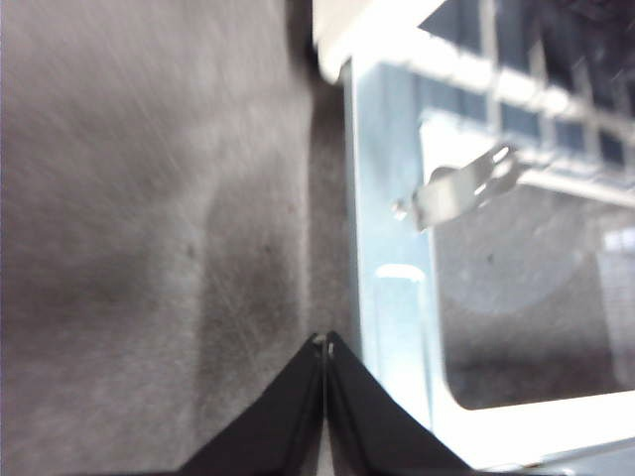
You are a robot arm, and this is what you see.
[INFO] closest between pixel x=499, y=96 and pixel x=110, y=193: pixel x=110, y=193
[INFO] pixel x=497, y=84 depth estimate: 193 millimeters
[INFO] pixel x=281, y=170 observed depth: 184 millimeters
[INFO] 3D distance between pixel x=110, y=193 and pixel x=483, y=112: 149 millimeters
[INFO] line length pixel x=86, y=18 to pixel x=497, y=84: 163 millimeters
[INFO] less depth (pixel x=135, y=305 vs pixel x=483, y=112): pixel x=135, y=305
